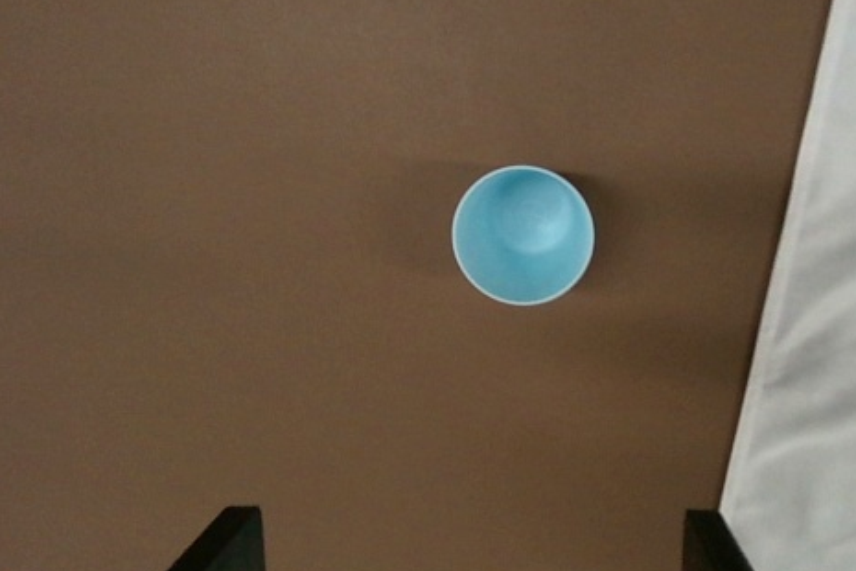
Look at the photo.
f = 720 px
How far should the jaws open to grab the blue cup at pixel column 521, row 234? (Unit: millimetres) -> 84
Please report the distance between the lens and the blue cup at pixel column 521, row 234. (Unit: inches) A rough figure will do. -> 18
